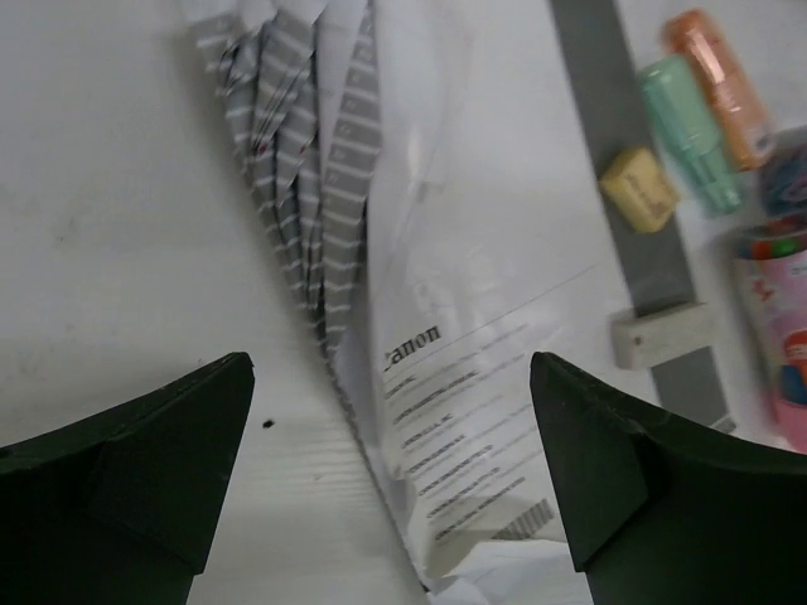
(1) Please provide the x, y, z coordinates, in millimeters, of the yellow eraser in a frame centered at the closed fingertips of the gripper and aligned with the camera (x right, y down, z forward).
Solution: 109, -72, 70
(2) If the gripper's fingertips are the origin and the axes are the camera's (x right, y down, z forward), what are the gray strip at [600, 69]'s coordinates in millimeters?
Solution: 98, -130, 83
